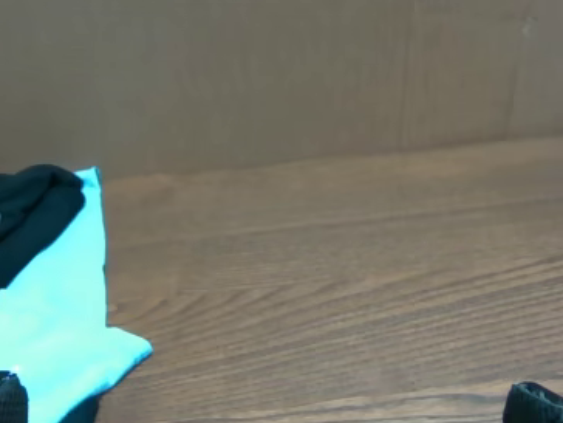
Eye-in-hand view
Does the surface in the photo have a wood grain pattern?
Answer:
Yes, the surface has a visible wood grain pattern.
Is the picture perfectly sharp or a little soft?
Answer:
A little soft
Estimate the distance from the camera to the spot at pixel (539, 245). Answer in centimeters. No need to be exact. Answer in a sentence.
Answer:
The camera depth at the spot at pixel (539, 245) is 44 centimeters.
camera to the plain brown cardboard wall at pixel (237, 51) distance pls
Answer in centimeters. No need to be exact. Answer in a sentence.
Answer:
The camera sees the plain brown cardboard wall at pixel (237, 51) at a depth of 56 centimeters.
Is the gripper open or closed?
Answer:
The gripper looks open, with its dark tips apart at the two lower corners.
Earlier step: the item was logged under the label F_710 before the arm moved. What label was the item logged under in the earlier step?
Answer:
F_710
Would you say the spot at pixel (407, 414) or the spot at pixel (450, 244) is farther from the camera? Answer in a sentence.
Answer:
Of the spot at pixel (407, 414) and the spot at pixel (450, 244), the one sitting further away is the spot at pixel (450, 244).
